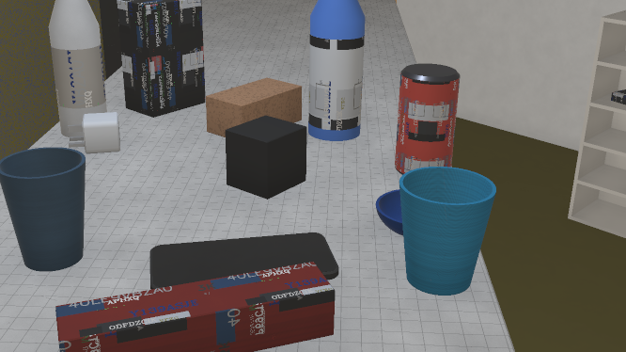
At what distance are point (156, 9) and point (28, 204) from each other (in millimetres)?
448

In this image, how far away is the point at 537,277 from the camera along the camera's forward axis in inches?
85.89

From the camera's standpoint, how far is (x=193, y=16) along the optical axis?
1.04 metres

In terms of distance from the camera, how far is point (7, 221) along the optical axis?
73.1 cm

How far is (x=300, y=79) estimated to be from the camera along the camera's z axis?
4.028 feet

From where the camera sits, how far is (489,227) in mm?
2478

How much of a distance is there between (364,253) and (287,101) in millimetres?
366

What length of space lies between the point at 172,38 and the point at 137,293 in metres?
0.56

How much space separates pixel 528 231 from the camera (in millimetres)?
2457

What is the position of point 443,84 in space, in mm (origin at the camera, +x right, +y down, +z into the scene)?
(141, -99, 797)

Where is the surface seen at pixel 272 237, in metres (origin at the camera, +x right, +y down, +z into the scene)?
(-0.038, 0.058, 0.692)

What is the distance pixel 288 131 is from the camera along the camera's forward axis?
0.80 m

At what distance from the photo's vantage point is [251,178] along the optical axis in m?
0.79

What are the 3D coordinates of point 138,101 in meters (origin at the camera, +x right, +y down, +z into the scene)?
(-0.245, -0.105, 1.042)

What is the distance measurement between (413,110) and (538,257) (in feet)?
5.33

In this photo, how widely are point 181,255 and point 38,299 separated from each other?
0.404ft

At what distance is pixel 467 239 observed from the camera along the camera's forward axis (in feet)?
1.95
